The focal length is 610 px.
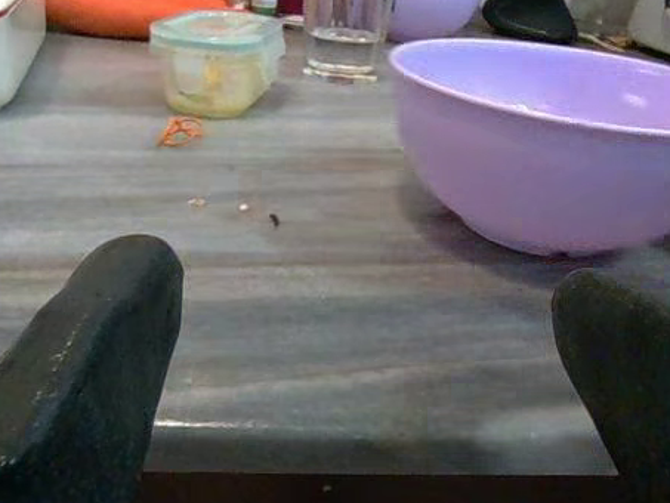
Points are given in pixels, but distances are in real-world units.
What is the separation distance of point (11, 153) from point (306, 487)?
21.7cm

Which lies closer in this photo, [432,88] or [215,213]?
[432,88]

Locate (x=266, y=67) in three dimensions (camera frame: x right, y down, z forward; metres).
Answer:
(-0.041, -0.110, 0.354)

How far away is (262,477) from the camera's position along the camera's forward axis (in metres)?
0.15

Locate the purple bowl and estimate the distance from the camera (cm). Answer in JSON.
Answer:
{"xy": [571, 136], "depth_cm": 17.5}

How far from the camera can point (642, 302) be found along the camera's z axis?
82 mm

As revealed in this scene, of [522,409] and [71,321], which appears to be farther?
[522,409]

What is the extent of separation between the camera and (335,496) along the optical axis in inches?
6.29

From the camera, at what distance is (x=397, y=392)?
162 mm

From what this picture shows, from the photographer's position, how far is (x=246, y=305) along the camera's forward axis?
18.9 centimetres

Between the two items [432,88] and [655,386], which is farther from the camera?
[432,88]

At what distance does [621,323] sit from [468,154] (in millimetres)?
125

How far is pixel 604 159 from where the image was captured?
17.6cm

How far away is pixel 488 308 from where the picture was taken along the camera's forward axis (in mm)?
199

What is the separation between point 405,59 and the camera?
24.2cm

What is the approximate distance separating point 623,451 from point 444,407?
7.6 cm

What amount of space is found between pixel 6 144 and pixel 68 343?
265 mm

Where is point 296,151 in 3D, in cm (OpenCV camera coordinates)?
(-2.0, -5.2, 31.2)
